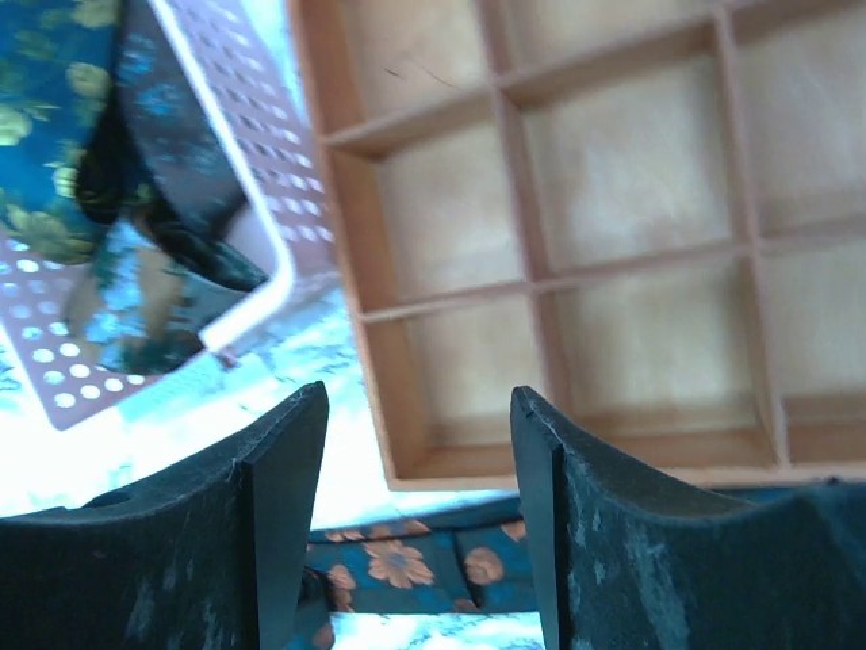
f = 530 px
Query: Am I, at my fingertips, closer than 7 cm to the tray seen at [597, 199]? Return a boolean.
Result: false
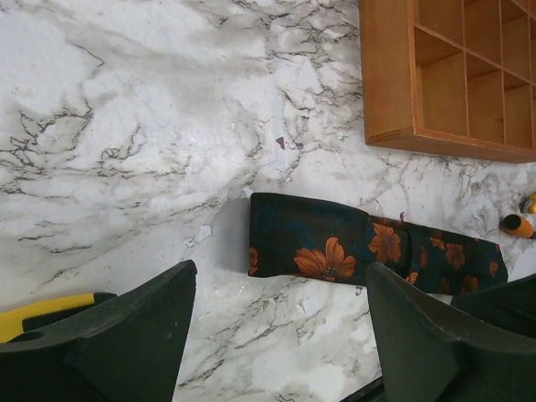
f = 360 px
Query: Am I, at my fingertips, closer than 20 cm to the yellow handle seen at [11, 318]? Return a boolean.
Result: true
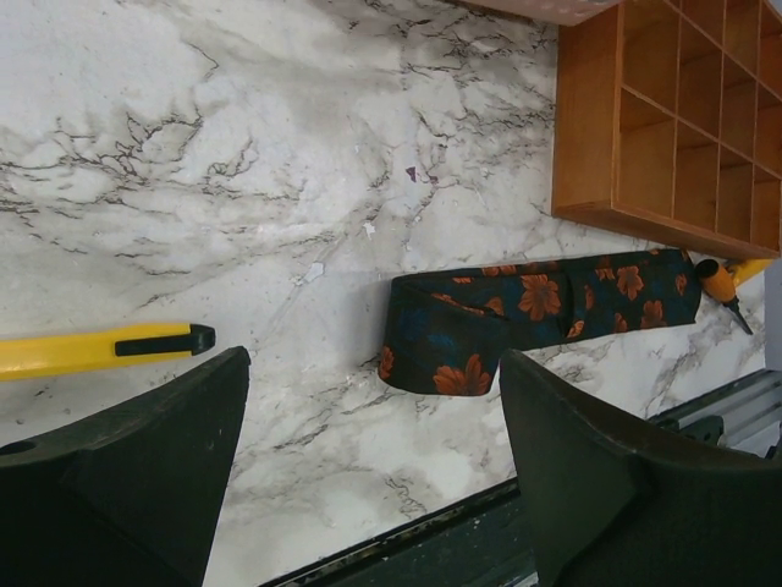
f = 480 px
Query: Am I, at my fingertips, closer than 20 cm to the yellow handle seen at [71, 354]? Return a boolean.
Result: true
